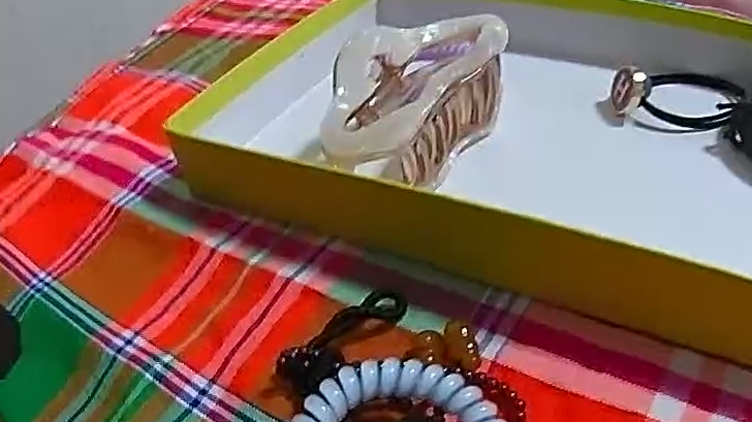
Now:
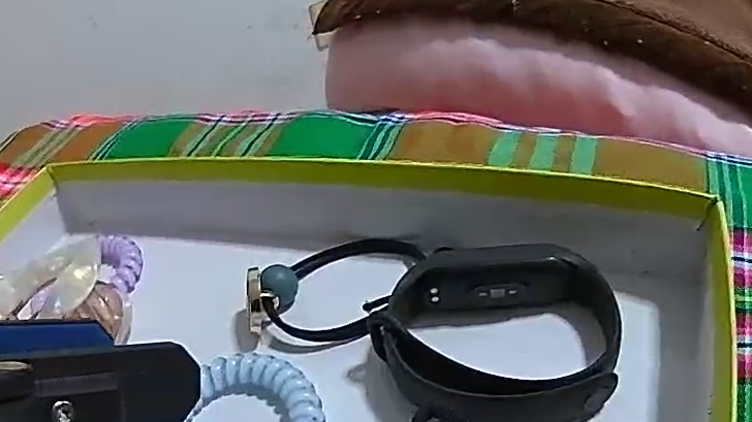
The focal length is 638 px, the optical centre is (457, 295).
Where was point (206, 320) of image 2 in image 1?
[566, 105]
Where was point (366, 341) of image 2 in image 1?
[717, 131]
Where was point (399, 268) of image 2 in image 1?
[719, 96]
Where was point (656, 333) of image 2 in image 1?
out of view
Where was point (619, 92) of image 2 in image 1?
out of view
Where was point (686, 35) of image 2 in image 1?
out of view
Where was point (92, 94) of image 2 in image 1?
out of view
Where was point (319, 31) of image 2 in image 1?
out of view
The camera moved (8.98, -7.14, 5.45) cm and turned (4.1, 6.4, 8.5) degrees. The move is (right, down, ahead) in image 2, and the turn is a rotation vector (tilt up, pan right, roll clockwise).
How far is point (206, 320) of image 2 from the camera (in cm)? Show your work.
In image 1: (566, 105)
Lens distortion: too large to triangulate
Estimated depth ≈ 20.3 cm
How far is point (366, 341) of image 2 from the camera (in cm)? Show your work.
In image 1: (717, 131)
Lens distortion: too large to triangulate
Estimated depth ≈ 18.6 cm
